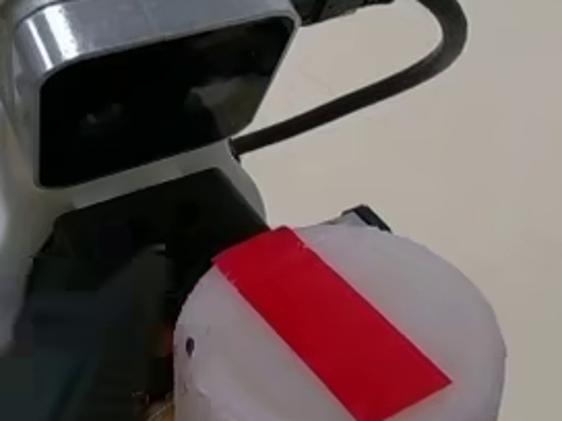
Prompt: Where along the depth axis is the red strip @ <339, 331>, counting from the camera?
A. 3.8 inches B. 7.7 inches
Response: A

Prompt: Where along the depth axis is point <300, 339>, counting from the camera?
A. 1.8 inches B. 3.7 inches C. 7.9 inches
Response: B

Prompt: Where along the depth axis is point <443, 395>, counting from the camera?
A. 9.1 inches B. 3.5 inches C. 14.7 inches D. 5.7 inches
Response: B

